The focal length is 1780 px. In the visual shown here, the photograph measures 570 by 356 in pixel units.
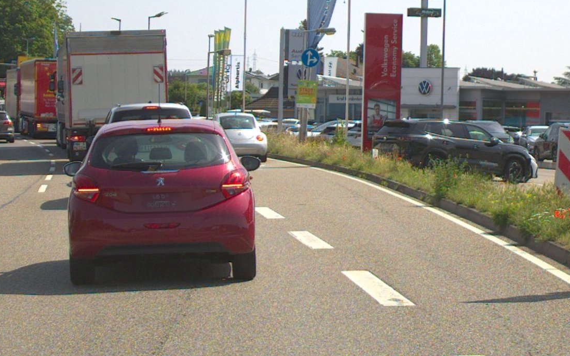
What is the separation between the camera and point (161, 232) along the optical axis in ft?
50.3

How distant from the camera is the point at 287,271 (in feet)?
56.4

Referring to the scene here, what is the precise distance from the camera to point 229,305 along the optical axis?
14.2 meters

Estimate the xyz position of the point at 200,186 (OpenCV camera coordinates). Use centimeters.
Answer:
(-73, 7, 1542)

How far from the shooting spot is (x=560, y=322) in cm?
1263

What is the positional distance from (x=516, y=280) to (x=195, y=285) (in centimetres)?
284

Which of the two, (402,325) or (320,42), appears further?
(320,42)

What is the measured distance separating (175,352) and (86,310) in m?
2.90

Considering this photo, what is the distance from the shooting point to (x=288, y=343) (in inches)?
459

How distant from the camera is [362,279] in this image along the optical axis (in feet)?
52.4

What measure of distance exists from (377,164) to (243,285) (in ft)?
85.7

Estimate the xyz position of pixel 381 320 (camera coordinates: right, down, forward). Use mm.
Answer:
(700, 1028, 12920)

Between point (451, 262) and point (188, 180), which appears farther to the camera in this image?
point (451, 262)

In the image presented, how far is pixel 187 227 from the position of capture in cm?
1532

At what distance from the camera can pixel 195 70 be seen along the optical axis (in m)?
46.5

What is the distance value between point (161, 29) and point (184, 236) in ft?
104

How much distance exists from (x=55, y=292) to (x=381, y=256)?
13.9ft

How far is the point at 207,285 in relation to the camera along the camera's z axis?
15.8m

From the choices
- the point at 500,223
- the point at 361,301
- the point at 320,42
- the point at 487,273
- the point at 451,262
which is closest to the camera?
the point at 361,301

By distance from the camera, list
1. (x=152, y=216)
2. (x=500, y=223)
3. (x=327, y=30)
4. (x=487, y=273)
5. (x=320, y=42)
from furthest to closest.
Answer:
(x=320, y=42) > (x=327, y=30) > (x=500, y=223) > (x=487, y=273) > (x=152, y=216)

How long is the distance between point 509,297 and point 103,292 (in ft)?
11.6

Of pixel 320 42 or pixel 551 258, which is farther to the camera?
pixel 320 42

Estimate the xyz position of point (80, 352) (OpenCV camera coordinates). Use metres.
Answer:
(-1.31, 1.11, 11.43)
